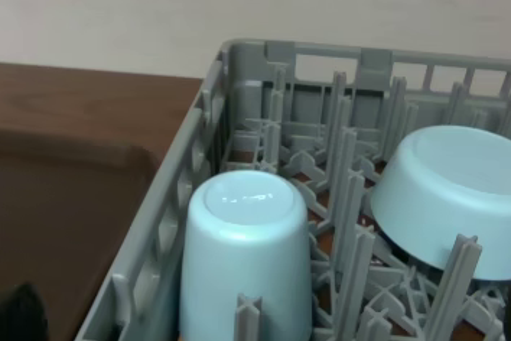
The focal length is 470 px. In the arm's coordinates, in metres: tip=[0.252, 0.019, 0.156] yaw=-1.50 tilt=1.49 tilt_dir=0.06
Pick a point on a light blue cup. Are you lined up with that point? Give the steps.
Light blue cup: pixel (247, 243)
Going straight down, the gripper lands: below the image
Offset right in the image: about -0.005 m
Offset up in the image: about 0.096 m
Image right, in the arm's axes = (cos(yaw), sin(yaw)) = (cos(-1.50), sin(-1.50)) = (0.071, -0.997)
Image up, in the arm's axes = (-sin(yaw), cos(yaw)) = (0.997, 0.071)
Move = offset right * image right + offset up * image up = -0.005 * (0.071, -0.997) + 0.096 * (0.997, 0.071) = (0.095, 0.012) m
Target = tip + move = (0.252, 0.019) + (0.095, 0.012) = (0.347, 0.031) m
Distance to move = sqrt(0.095^2 + 0.012^2) = 0.096 m
Lined up (within 0.02 m)? 0.096 >= 0.02, so no
